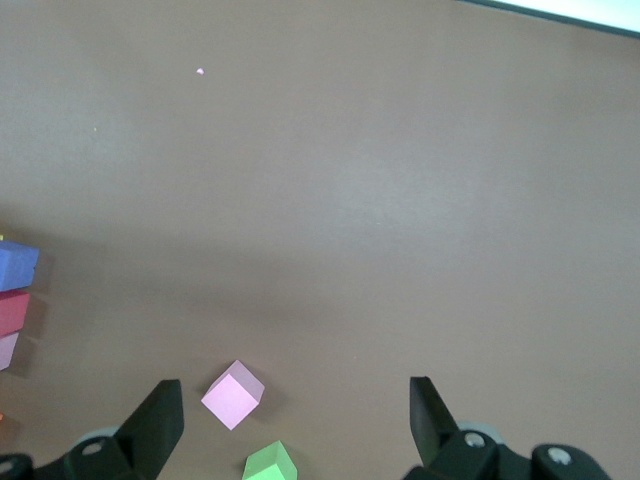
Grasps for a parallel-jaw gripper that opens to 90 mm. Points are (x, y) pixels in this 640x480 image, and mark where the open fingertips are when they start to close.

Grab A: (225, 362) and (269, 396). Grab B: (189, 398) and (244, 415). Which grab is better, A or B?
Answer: A

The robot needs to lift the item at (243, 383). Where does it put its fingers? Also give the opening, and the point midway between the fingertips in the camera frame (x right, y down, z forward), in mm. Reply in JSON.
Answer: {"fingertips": [[207, 382], [263, 400]], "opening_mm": 90, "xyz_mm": [-134, 231, 592]}

